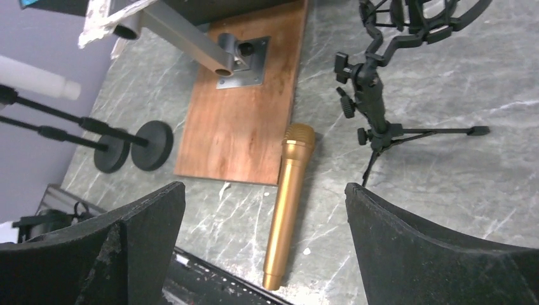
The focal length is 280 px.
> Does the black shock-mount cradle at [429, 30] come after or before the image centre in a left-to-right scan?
after
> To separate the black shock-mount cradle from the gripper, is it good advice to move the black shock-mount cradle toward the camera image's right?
yes
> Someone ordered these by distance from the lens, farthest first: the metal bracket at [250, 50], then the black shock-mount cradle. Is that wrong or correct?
correct
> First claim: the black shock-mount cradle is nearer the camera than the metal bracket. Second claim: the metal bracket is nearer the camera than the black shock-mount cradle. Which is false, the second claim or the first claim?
the second claim
